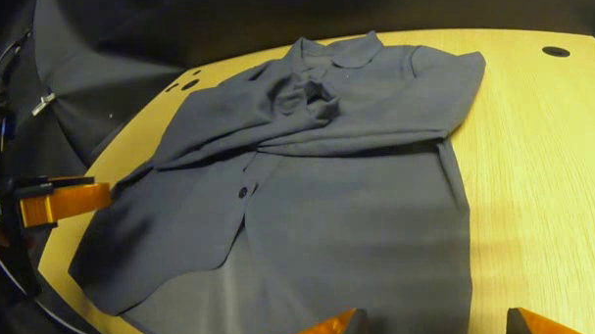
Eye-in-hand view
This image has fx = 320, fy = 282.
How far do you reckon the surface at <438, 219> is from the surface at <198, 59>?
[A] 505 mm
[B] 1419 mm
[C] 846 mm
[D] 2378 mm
C
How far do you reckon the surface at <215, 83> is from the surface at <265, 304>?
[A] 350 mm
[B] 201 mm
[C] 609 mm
C
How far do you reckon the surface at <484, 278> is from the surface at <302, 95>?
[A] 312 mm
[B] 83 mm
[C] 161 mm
A
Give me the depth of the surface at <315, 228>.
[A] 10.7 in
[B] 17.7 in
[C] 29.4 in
A
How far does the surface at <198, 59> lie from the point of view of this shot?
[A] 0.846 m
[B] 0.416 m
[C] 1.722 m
A
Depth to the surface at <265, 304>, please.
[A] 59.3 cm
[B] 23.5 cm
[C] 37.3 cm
B
